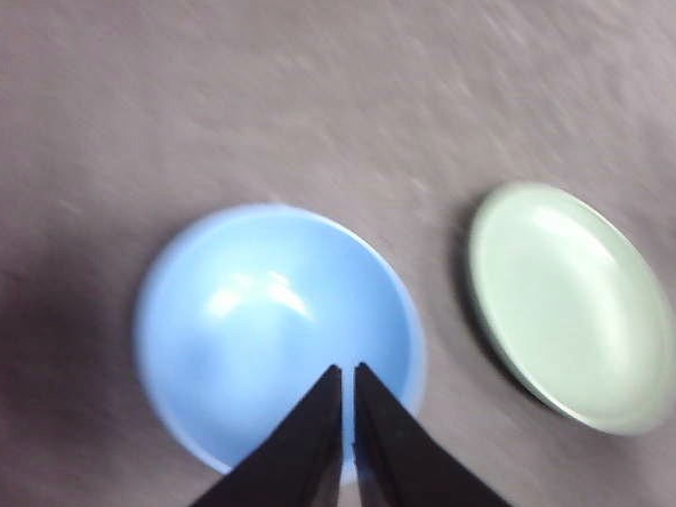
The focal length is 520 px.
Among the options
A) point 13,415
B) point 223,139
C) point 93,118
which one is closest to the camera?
point 13,415

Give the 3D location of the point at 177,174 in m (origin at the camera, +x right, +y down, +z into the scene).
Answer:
(-0.097, -0.048, 0.318)

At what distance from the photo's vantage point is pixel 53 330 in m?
0.249

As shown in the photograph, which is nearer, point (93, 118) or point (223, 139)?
point (93, 118)

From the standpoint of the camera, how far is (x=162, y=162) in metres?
0.317

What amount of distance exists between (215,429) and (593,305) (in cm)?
32.5

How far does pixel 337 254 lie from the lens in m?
0.295

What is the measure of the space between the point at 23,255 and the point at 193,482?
0.454 ft

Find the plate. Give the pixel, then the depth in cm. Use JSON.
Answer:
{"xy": [570, 304], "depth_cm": 41.7}

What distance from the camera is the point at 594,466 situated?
353 mm

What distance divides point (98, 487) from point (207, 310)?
0.307 feet

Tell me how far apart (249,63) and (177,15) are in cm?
5.9

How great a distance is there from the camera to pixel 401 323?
0.284 metres

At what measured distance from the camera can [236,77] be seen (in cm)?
37.6

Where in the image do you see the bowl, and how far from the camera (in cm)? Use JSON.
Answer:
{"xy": [274, 328], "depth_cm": 29.6}

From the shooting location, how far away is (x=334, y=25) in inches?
17.85

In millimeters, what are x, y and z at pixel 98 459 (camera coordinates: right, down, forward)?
(-106, 91, 233)

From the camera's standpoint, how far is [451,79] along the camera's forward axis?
1.619 feet

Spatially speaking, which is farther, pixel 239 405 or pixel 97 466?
pixel 239 405
